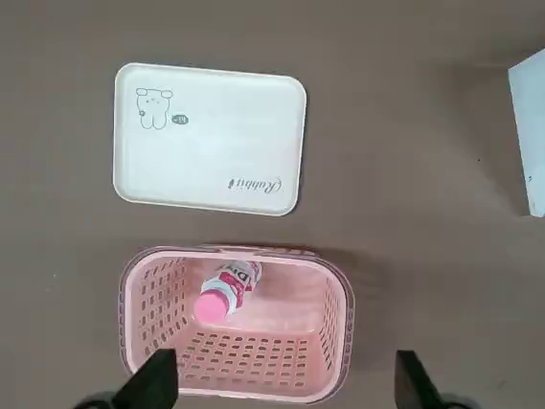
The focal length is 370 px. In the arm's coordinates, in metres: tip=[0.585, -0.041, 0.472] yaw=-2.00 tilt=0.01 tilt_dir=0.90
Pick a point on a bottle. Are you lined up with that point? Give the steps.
Bottle: pixel (223, 289)
Going straight down, the gripper lands at: (311, 230)
Offset right in the image ≈ -0.105 m
Offset up in the image ≈ -0.052 m
Image right, in the arm's axes = (cos(yaw), sin(yaw)) = (cos(-2.00), sin(-2.00)) = (-0.416, -0.909)
Image up, in the arm's axes = (-sin(yaw), cos(yaw)) = (0.909, -0.416)
Move = offset right * image right + offset up * image up = -0.105 * (-0.416, -0.909) + (-0.052) * (0.909, -0.416) = (-0.004, 0.117) m
Target = tip + move = (0.585, -0.041) + (-0.004, 0.117) = (0.581, 0.076) m
Length of the move = sqrt((-0.004)^2 + 0.117^2) = 0.117 m
Lined up (within 0.02 m)? 0.117 >= 0.02, so no
